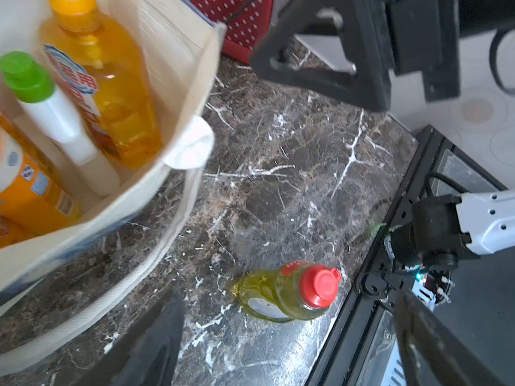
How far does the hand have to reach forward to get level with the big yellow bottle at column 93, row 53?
Approx. 19.5 cm.

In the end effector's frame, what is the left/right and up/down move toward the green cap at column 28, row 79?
The alignment correction needed for the green cap at column 28, row 79 in the gripper frame is 21.9 cm to the left and 4.1 cm up.

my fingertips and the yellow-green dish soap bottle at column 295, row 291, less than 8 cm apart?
no

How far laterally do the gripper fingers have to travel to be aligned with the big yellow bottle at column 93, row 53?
Something like 18.0 cm to the left.

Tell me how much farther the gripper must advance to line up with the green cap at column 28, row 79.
Around 16.3 cm to go.

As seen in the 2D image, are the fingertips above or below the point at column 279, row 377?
The fingertips appear above the point at column 279, row 377 in the 2D image.

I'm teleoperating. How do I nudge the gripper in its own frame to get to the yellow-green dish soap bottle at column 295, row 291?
It's 0.6 cm to the right, 10.9 cm down and 8.7 cm forward in the gripper's frame.

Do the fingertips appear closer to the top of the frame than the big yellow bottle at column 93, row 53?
No.

